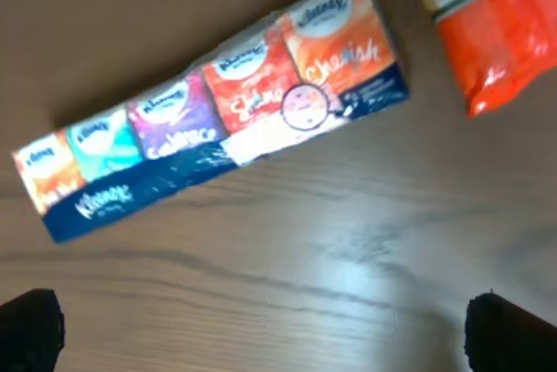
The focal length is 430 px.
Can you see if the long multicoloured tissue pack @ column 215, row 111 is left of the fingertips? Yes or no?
Yes
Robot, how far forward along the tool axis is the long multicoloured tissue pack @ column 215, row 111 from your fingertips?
Roughly 7 inches
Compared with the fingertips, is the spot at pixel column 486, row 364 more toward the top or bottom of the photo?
Bottom
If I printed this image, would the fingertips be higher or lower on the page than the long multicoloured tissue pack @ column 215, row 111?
Lower
